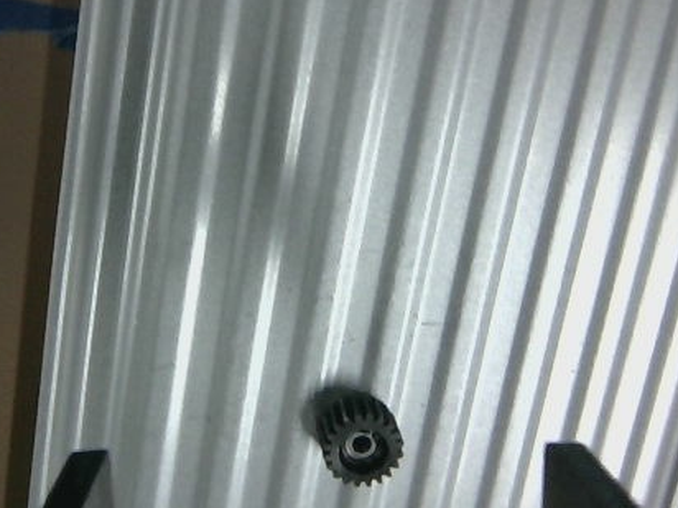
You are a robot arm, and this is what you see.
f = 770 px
The ribbed metal tray located at <430, 114> - right of the hand or not?
A) No
B) Yes
-> B
Please tell me how far I should go up or down in the gripper frame to center on the ribbed metal tray located at <430, 114>.
A) 0.07 m down
B) 0.07 m up
-> B
To center the gripper on the small black toothed bearing gear located at <359, 438>, go left or right?
A) right
B) left
-> A
By how much should the gripper move forward to bring its tips level with the small black toothed bearing gear located at <359, 438>?
A) 0.03 m
B) 0.05 m
-> B
